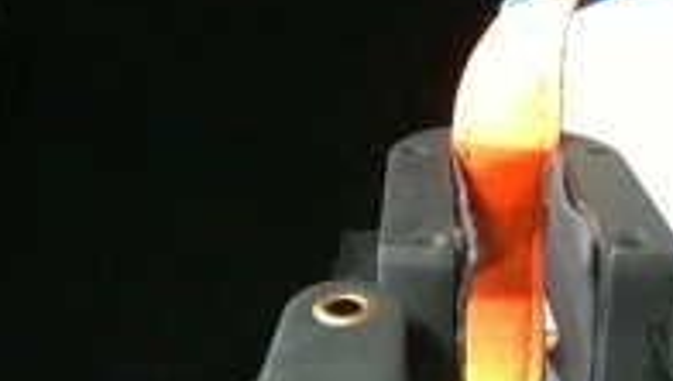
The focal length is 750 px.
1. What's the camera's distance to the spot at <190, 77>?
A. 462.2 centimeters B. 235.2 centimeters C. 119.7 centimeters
C
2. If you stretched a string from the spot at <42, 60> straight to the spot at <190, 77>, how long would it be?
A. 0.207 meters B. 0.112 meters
A
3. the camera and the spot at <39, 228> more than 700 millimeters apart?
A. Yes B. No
A
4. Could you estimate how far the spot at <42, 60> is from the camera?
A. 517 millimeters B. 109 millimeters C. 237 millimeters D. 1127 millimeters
D
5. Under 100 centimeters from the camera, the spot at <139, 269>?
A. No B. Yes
A
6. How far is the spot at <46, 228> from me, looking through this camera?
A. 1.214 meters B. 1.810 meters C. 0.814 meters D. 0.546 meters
A
